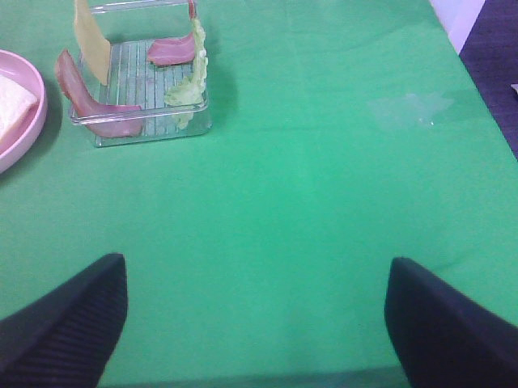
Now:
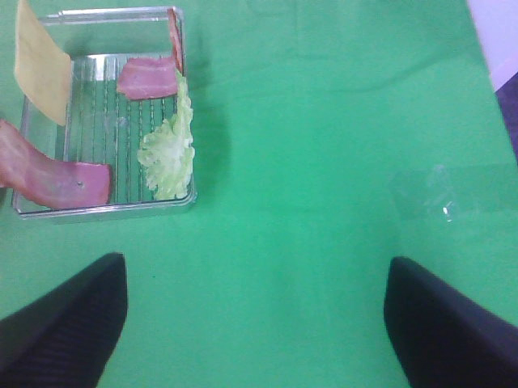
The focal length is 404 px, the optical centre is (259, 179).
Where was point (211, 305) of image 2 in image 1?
[226, 196]
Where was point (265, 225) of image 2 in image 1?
[267, 140]
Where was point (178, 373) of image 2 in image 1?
[200, 244]
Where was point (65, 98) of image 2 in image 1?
[107, 67]
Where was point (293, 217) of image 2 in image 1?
[291, 134]
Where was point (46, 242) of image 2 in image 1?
[91, 159]
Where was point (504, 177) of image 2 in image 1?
[467, 98]
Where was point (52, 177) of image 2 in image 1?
[97, 108]
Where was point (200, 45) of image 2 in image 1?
[210, 30]
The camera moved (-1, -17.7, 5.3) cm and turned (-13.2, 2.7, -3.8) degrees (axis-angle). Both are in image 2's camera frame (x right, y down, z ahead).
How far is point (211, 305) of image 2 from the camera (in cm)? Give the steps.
Same point in image 1: (226, 196)
Lens distortion: small
Without the rotation = (226, 196) rotated by (13.2, -2.7, 3.8) degrees = (208, 99)
Shift in y = 99 - 305 = -206 px
Pixels from centre = 99 - 179 = -80 px
Depth = (focal length × move down - pixels from centre × move ahead) / shift = (404 × (-17.7) - (-80) × 5.3) / (-206) = (-7150.8 - (-424)) / (-206) = -6726.8 / (-206) = 32.7 cm
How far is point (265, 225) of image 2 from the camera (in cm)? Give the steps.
Same point in image 1: (267, 140)
Lens distortion: small
Without the rotation = (267, 140) rotated by (13.2, -2.7, 3.8) degrees = (254, 42)
Shift in y = 42 - 225 = -183 px
Pixels from centre = 42 - 179 = -137 px
Depth = (focal length × move down - pixels from centre × move ahead) / shift = (404 × (-17.7) - (-137) × 5.3) / (-183) = (-7150.8 - (-726.1)) / (-183) = -6424.7 / (-183) = 35.1 cm
